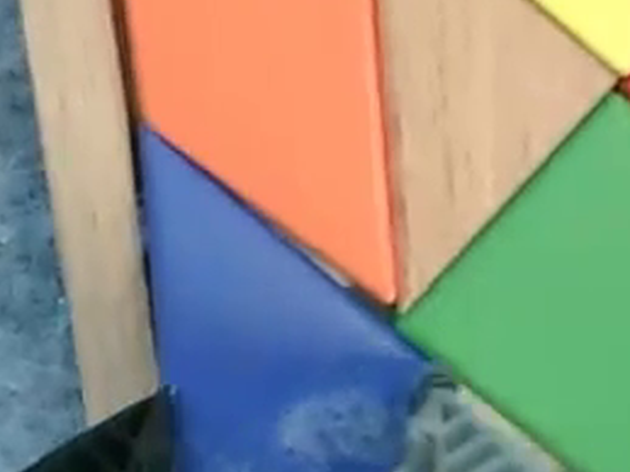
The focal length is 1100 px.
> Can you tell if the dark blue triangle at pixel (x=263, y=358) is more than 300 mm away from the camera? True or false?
False
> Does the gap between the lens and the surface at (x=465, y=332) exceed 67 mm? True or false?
True
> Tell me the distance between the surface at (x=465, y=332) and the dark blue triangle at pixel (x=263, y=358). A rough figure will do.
24 mm
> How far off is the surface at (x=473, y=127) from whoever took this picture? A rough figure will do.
125 mm
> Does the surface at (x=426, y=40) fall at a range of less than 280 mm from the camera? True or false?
True
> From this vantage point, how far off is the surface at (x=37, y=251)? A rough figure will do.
129 mm
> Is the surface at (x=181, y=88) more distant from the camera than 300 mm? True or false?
False
